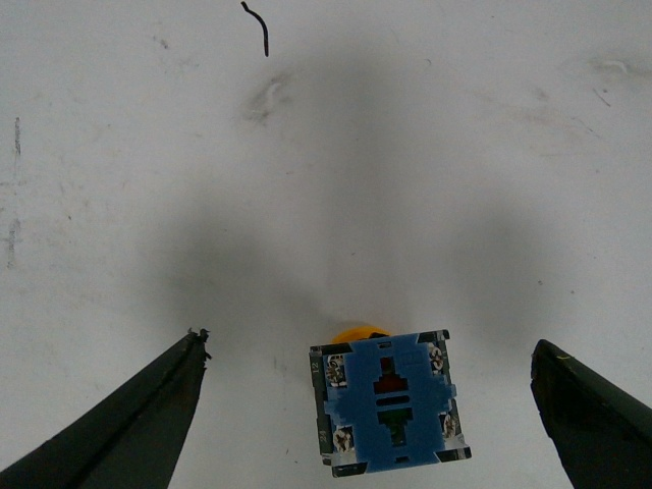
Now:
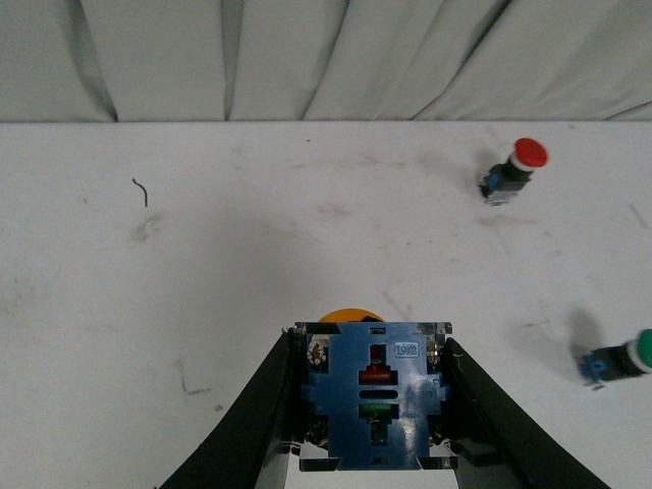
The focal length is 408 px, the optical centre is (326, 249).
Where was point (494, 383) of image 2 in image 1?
on the gripper
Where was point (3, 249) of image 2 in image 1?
[42, 130]
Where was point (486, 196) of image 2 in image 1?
out of view
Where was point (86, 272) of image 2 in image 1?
[168, 177]
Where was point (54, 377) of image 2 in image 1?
[124, 364]
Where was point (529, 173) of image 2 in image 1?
out of view
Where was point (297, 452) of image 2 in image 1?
on the gripper
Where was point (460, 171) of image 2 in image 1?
out of view
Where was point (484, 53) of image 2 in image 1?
out of view
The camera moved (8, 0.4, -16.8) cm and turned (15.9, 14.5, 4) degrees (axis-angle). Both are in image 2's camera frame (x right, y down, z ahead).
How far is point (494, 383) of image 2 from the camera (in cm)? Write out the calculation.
Same point in image 1: it moves with the camera, so can't triangulate
Depth ≈ 8.0 cm
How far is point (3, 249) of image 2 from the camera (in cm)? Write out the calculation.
Same point in image 1: (42, 130)
Lens distortion: small
Corrected for the turn = (42, 130) rotated by (-15.9, -14.5, -4) degrees = (-137, 260)
Shift in x = -137 − 3 = -140 px
Pixels from centre = -137 − 326 = -463 px
Depth = (focal length × move right − pixels from centre × move ahead) ÷ shift = (408 × 8 − (-463) × (-16.8)) ÷ (-140) = (3264 − 7778.4) ÷ (-140) = -4514.4 ÷ (-140) = 32.2 cm
